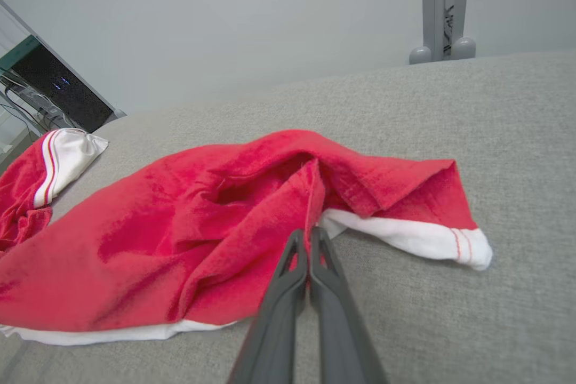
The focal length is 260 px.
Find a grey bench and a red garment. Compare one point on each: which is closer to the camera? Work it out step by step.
Grey bench: pixel (540, 134), depth: about 16.3 cm
Red garment: pixel (177, 239), depth: about 14.3 cm
Compare the depths: 14.3 < 16.3
Closer: red garment
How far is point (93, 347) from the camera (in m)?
0.177
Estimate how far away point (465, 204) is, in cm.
13.3
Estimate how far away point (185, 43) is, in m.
0.599
